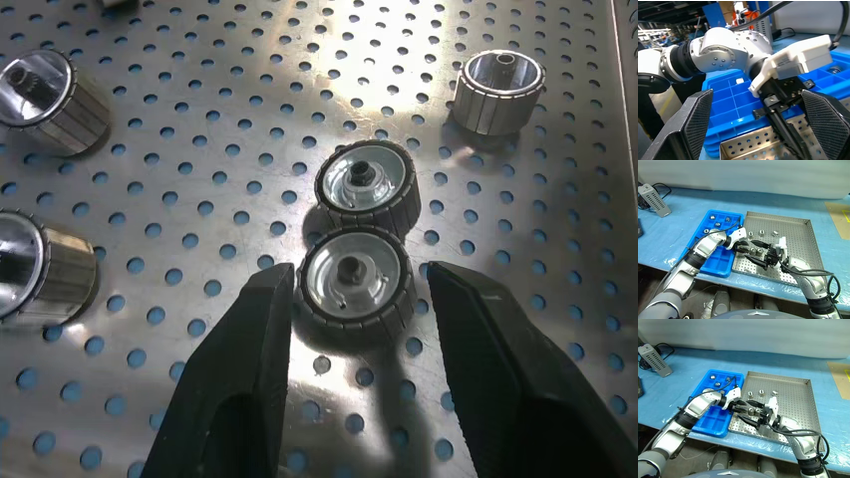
- Compared with the spot at pixel column 590, row 72, is the spot at pixel column 290, row 392 closer to the camera? Answer yes or no.
- Yes.
- Estimate depth: the metal roller at column 354, row 281.
- It's 118 millimetres away.
- i need the depth for the spot at pixel column 176, row 286
- About 138 millimetres.
- closest to cam between the spot at pixel column 556, row 20 and the spot at pixel column 482, row 54?
- The spot at pixel column 482, row 54 is the nearer one.
- How far from the camera would you say the spot at pixel column 271, row 230 is?
- It's about 151 millimetres away.
- Please tell me the depth of the spot at pixel column 186, row 281 as seen from the camera.
- About 139 millimetres from the camera.
